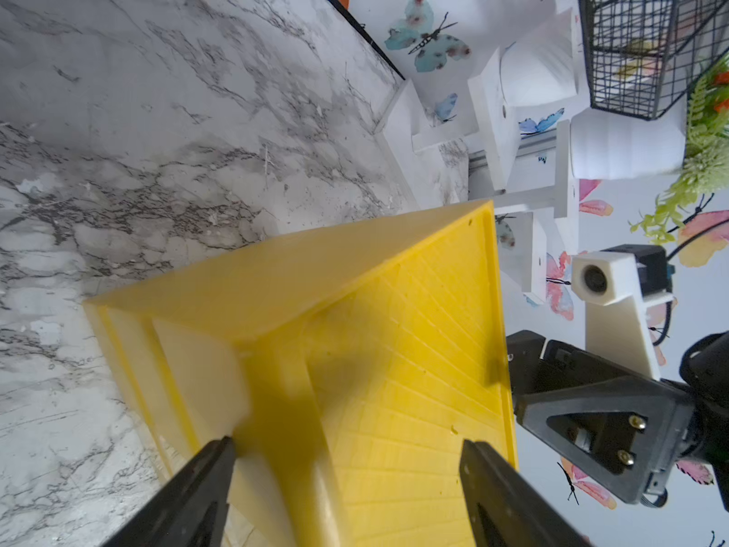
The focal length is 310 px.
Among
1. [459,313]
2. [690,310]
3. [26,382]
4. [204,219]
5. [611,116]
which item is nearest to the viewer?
[459,313]

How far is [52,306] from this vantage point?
0.194 metres

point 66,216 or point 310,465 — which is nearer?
point 310,465

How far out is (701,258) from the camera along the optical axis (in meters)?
0.585

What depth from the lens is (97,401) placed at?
21.1cm

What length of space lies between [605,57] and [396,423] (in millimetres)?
378

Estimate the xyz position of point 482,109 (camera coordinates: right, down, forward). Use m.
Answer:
(0.150, -0.197, 0.408)

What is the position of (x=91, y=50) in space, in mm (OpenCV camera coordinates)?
(-200, -153, 215)

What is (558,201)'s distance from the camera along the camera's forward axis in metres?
0.453

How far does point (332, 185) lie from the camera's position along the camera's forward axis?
0.411m

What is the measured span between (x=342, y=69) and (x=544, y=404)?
1.443ft

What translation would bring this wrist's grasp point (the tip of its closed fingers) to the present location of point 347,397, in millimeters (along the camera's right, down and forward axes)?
(0, -15, 3)

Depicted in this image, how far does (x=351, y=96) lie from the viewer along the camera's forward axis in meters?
0.447

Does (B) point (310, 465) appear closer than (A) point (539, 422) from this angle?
Yes

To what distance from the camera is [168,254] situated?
25.2cm

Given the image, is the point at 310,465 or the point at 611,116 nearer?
the point at 310,465

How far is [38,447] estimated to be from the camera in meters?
0.187

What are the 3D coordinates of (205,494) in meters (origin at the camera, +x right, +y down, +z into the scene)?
(-0.041, 0.053, 0.076)

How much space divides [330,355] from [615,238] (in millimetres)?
780

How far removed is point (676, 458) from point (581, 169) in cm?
40.9

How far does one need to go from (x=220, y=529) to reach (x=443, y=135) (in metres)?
0.534

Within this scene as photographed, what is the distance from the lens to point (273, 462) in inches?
3.06

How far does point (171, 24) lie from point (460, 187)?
608 millimetres

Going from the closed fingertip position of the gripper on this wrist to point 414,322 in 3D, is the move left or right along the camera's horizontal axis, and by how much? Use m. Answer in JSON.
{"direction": "right", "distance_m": 0.026}

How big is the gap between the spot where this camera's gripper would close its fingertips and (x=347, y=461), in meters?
0.004

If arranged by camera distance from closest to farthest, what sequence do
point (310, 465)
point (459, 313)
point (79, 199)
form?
point (310, 465), point (459, 313), point (79, 199)

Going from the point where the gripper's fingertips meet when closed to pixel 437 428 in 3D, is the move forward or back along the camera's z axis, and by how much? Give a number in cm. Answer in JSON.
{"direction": "forward", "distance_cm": 4.7}
